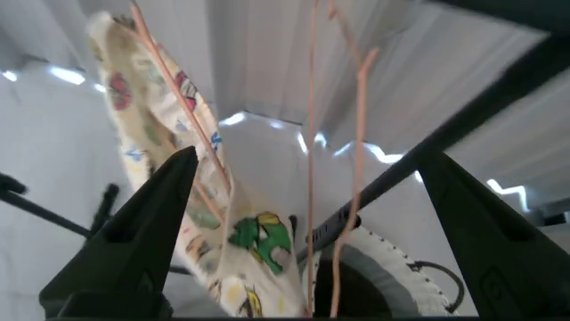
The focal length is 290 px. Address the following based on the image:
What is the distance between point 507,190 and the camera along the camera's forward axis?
1.402m

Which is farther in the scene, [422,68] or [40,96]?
[40,96]

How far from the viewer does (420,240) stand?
130.5 centimetres

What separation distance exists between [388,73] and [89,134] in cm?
124.9

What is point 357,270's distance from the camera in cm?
102.6

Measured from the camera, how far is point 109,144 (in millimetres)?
1245

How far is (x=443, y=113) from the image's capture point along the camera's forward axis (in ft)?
3.765

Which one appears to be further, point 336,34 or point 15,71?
point 15,71

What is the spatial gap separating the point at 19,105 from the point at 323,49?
132.2 centimetres

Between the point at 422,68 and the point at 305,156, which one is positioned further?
the point at 305,156

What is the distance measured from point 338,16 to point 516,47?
51.7 cm

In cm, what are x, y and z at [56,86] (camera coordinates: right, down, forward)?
(-103.7, -34.1, 131.4)

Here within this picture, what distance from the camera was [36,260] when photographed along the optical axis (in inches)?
40.30

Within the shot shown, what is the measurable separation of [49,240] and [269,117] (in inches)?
39.67

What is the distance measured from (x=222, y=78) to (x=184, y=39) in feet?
0.674

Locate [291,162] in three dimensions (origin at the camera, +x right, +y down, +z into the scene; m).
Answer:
(0.040, 0.010, 1.350)

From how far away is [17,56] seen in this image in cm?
128.7

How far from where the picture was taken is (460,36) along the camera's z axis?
0.840m

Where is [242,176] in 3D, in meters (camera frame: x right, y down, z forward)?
(-0.178, 0.068, 1.282)

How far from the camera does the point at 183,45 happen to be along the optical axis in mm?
1144

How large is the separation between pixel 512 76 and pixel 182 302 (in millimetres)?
1151
